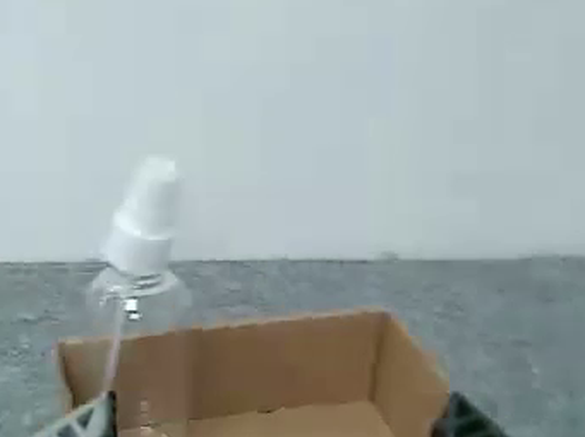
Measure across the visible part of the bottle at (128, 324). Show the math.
True size ≈ 3.6 cm
Edges: (91, 324), (182, 324)
Size in the image = 182 - 91 = 91 px
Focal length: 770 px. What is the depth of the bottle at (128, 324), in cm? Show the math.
Depth = focal length · true size / size in the image = 770 · 3.6 / 91 = 30.5 cm
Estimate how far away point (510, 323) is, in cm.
46.6
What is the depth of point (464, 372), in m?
0.421
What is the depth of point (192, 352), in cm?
34.9
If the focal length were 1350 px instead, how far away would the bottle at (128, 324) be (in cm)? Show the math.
Depth = focal length · true size / size in the image = 1350 · 3.6 / 91 = 53.4 cm
